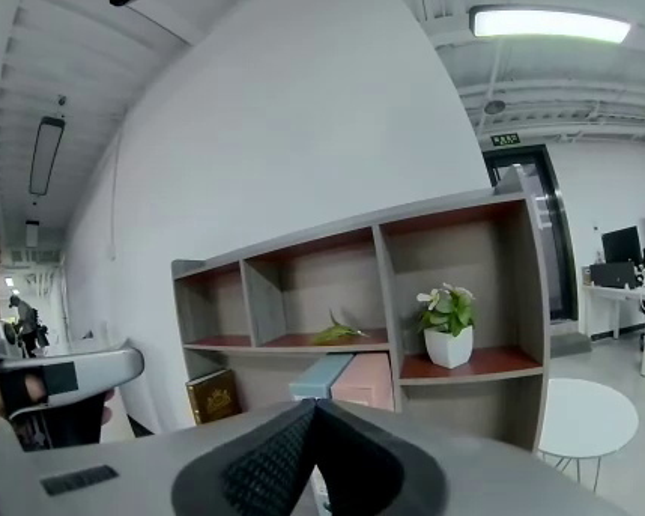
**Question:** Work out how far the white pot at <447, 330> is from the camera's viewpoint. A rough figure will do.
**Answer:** Roughly 35 cm.

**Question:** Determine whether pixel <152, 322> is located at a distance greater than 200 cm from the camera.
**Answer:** no

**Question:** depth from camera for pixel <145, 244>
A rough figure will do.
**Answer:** About 102 cm from the camera.

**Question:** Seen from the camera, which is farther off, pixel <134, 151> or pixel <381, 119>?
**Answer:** Pixel <134, 151> is the more distant one.

